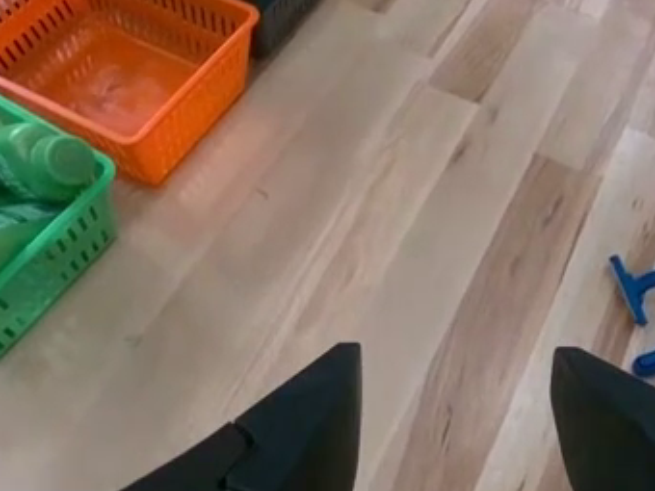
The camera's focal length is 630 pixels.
How far away does pixel (286, 218) sit from the point where this was shot, in centimeters?
Answer: Approximately 35.7cm
Could you estimate how far pixel (482, 289) is from the camera, in centimeters?
Answer: Approximately 32.8cm
What depth would a depth sensor at the camera report for pixel (636, 51), in centimeters?
Answer: Approximately 41.6cm
So how far away from us is pixel (459, 116) in this picture, in centimeters?
Answer: Approximately 39.1cm
How far back from the lens is pixel (623, 316), in centimeters?
Answer: Approximately 31.6cm
